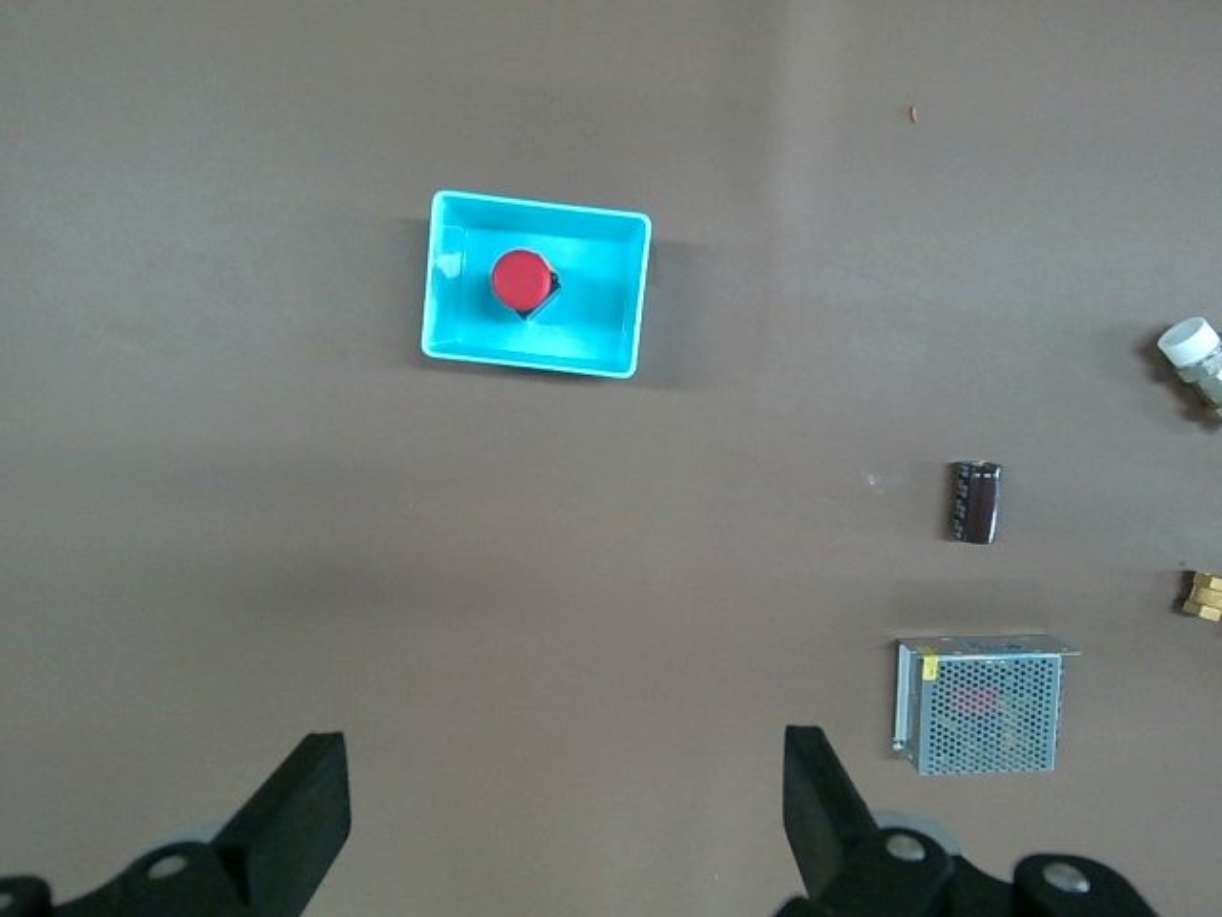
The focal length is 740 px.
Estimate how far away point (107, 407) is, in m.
0.559
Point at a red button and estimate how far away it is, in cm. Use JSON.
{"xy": [520, 276], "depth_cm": 47.9}
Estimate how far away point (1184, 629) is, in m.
0.605
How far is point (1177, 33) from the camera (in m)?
0.541
